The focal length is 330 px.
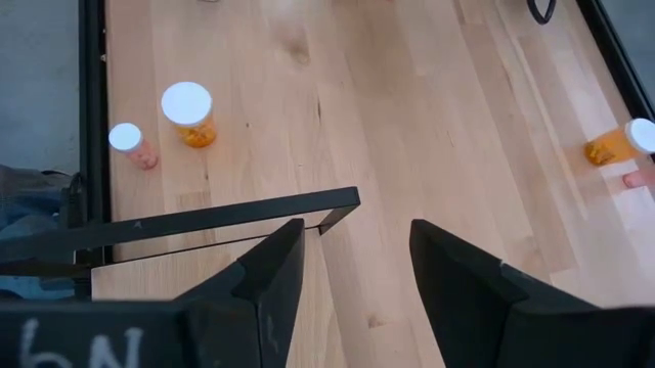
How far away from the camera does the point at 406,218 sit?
39.1cm

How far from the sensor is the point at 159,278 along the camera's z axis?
0.285 metres

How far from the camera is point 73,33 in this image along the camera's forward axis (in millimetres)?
379

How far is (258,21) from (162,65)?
0.440ft

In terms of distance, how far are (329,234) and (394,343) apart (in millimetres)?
133

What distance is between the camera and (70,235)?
6.28 inches

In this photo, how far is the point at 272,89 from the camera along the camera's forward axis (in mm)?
408

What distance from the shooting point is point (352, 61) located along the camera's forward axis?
442mm

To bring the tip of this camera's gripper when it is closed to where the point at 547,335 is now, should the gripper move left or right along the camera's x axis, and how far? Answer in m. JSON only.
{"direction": "right", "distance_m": 0.023}

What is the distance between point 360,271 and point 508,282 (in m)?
0.307

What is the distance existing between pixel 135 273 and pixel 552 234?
470 mm

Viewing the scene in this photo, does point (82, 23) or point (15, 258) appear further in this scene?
point (82, 23)

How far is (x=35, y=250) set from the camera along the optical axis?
157mm

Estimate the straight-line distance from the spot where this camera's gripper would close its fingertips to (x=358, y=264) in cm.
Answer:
26.7

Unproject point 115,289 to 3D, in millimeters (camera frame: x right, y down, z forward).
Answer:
(-178, 89, 276)

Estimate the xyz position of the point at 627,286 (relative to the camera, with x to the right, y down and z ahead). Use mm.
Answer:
(379, 131, 417)

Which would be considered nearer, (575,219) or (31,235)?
(31,235)

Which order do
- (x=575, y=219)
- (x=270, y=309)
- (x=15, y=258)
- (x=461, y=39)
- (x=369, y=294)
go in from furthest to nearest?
1. (x=461, y=39)
2. (x=575, y=219)
3. (x=369, y=294)
4. (x=15, y=258)
5. (x=270, y=309)

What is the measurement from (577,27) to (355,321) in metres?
0.586

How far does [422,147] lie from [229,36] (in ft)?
0.924

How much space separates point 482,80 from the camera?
472 millimetres

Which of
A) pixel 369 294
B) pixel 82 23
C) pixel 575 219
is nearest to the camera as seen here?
pixel 369 294

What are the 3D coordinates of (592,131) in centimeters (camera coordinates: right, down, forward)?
(38.6, -7.7, 48.2)

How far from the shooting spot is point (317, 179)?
1.264 feet

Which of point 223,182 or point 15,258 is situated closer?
point 15,258

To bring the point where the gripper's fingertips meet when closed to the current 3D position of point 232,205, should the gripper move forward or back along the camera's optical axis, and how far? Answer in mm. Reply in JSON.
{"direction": "forward", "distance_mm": 71}

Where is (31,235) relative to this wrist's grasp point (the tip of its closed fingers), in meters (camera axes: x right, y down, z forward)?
(-0.153, 0.006, 0.049)
